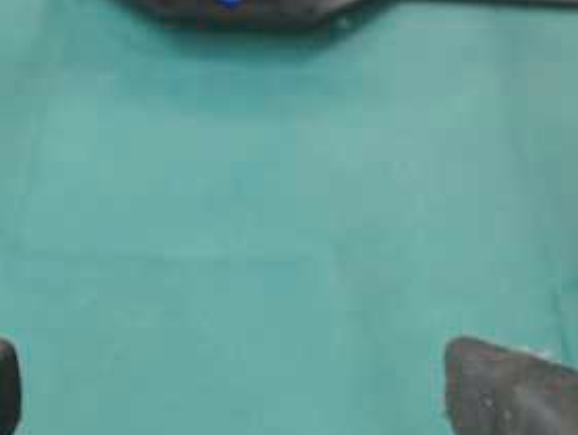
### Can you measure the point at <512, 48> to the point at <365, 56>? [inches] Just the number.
3.2

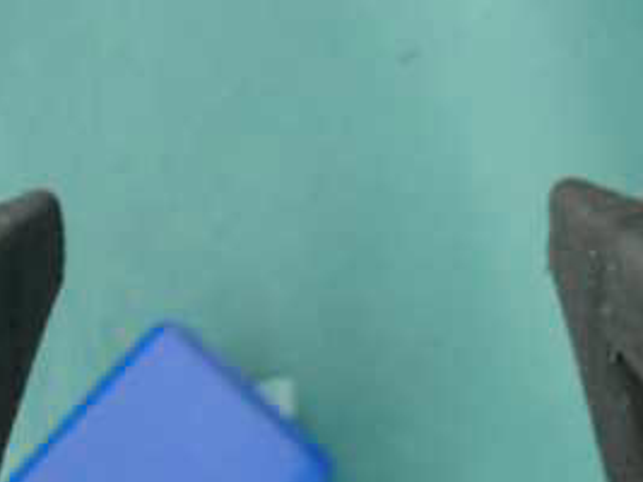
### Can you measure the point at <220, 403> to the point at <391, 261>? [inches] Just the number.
2.3

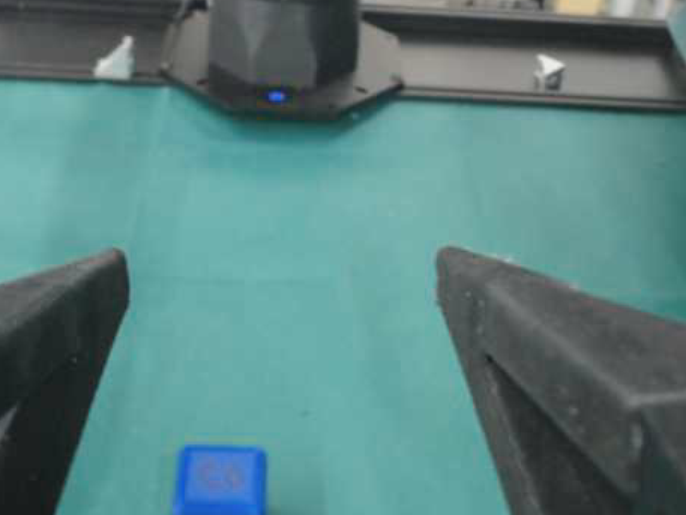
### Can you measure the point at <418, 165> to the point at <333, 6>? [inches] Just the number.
5.3

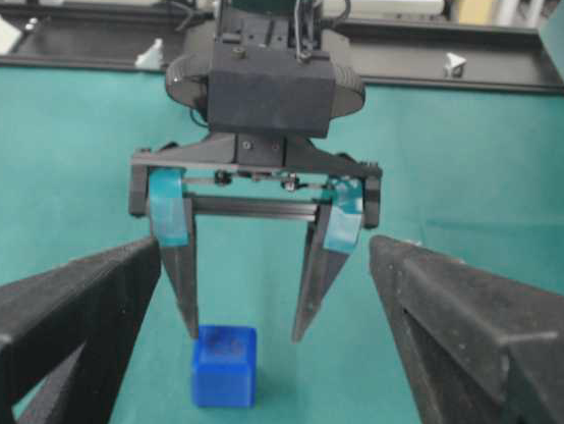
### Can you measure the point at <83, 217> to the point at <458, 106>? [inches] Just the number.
16.9

